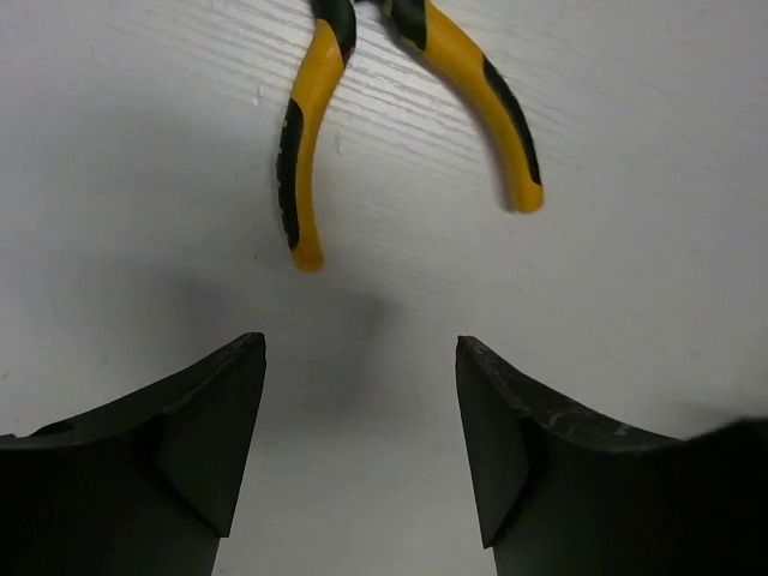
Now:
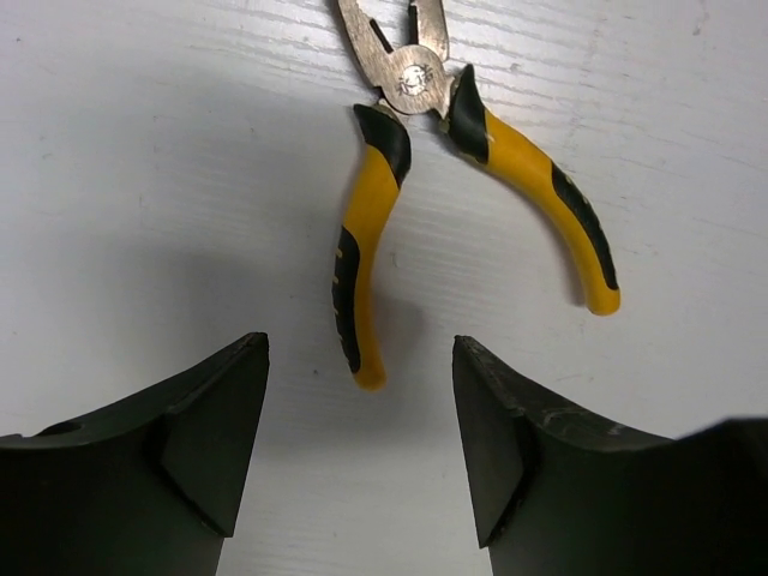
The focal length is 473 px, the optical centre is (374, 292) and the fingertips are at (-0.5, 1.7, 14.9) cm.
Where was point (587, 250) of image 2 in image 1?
[513, 142]
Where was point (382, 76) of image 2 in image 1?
out of view
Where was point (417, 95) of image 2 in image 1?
out of view
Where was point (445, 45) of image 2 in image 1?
out of view
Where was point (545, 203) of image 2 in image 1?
[475, 93]
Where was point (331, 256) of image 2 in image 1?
[276, 133]
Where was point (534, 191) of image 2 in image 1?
[466, 80]
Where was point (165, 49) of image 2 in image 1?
out of view
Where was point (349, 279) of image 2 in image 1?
[293, 147]
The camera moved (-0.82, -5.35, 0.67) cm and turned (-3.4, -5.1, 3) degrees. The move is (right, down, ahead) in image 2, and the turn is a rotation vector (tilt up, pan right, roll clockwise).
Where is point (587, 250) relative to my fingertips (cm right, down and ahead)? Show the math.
Same point in image 1: (513, 142)
Lens distortion: small
Without the rotation = (513, 142) rotated by (3.4, 5.1, -3) degrees = (554, 97)
Disparity in y = 97 - 250 = -153 px
Pixels from centre = 97 - 292 = -195 px
Depth = (focal length * move down - pixels from centre * move ahead) / disparity = (473 * (-5.35) - (-195) * 0.67) / (-153) = (-2530.55 - (-130.65)) / (-153) = -2399.9 / (-153) = 15.7 cm
Right of the camera = (x - centre x) * depth / focal length = (587 - 374) * 15.7 / 473 = 7.1 cm
Down from the camera = (y - centre y) * depth / focal length = (250 - 292) * 15.7 / 473 = -1.4 cm
From the fingertips = (right, down, depth) - fingertips = (7.1, -1.4, 15.7) - (-0.5, 1.7, 14.9) = (7.6, -3.1, 0.8) cm
Would closing now pinch that exact spot? no
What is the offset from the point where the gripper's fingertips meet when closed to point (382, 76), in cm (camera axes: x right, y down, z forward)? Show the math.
Same point in image 1: out of view, so can't triangulate
Estimated depth ≈ 13.5 cm
Right of the camera = (x - centre x) * depth / focal length = (382 - 374) * 13.5 / 473 = 0.2 cm
Down from the camera = (y - centre y) * depth / focal length = (76 - 292) * 13.5 / 473 = -6.2 cm
From the fingertips = (right, down, depth) - fingertips = (0.2, -6.2, 13.5) - (-0.5, 1.7, 14.9) = (0.7, -7.9, -1.4) cm
Would closing now pinch that exact spot? no
